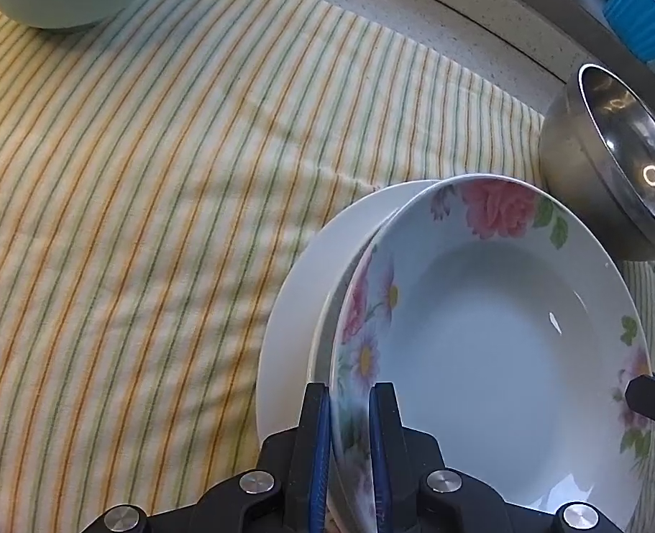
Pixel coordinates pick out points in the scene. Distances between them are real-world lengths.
Input: How far from the spot at (426, 280) is the spot at (275, 343)?
Output: 2.6 inches
Input: distance from camera to the spot at (587, 3)?
Output: 13.9 inches
Input: Which is closer: the spot at (300, 130), the spot at (275, 343)?
Output: The spot at (275, 343)
Input: Estimate how far the spot at (300, 130) lies from the spot at (500, 35) in the physical scene.
Output: 12.3 inches
